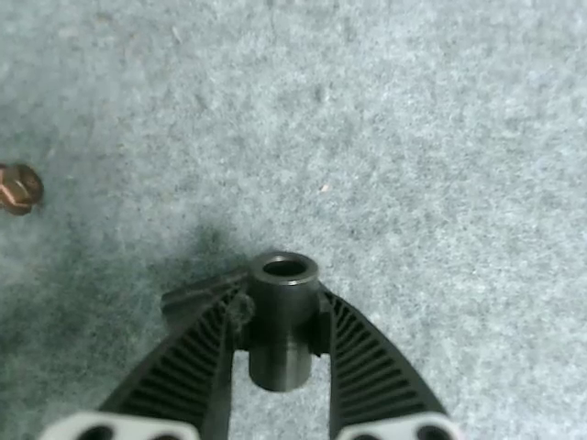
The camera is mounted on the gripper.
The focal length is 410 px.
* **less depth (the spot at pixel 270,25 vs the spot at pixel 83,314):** The spot at pixel 83,314.
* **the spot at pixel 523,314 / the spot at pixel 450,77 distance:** 10 centimetres.
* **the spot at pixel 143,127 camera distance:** 17 centimetres.
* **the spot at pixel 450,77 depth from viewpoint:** 18 centimetres.
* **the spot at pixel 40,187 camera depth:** 16 centimetres.
